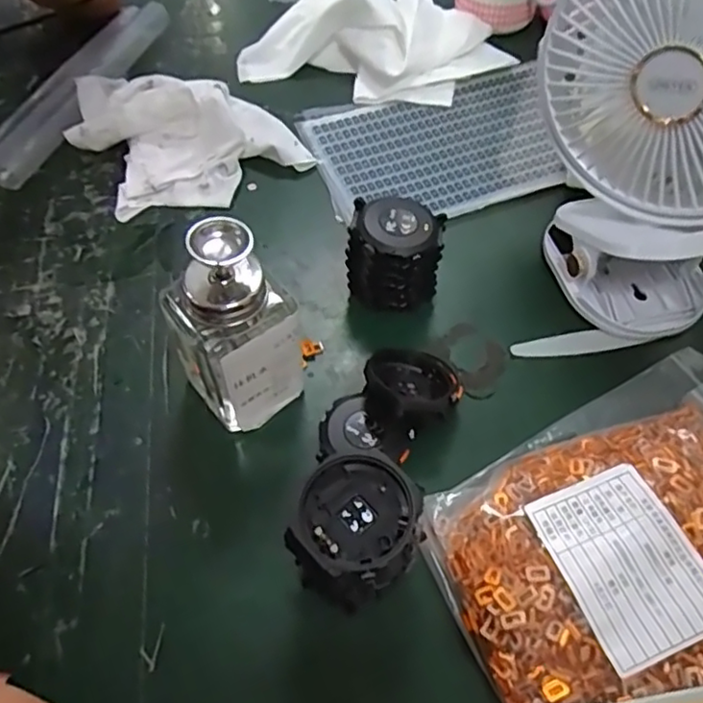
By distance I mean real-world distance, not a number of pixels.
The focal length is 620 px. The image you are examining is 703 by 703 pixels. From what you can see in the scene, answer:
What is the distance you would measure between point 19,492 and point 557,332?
314 mm

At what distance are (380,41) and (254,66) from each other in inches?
4.44

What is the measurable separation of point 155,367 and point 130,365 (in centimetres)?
1.5

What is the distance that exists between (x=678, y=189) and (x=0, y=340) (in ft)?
1.301

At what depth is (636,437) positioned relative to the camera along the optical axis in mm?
320

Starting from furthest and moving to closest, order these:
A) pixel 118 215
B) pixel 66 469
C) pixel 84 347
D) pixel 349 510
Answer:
pixel 118 215
pixel 84 347
pixel 66 469
pixel 349 510

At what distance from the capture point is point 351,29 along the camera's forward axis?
1.647 feet

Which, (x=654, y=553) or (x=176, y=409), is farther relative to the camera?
(x=176, y=409)

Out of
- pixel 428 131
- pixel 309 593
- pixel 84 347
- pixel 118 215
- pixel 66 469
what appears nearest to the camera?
pixel 309 593

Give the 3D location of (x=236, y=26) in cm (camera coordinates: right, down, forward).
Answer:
(-10.5, -29.7, 56.6)

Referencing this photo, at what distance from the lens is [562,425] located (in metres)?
0.340

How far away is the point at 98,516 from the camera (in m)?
0.312

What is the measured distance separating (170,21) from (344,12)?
162 millimetres

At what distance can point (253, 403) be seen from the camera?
32.1cm

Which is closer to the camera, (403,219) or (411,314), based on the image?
(403,219)

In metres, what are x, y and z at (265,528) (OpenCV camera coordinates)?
(-0.043, 0.089, 0.311)

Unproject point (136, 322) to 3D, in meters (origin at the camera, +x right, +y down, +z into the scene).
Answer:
(-0.130, -0.018, 0.376)

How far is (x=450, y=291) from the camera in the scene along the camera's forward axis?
0.393m

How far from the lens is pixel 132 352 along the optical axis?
0.365m

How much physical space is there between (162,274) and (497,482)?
24.0cm

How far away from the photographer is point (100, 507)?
0.314 metres

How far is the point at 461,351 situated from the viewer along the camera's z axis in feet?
1.221

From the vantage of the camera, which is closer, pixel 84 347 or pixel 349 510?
pixel 349 510
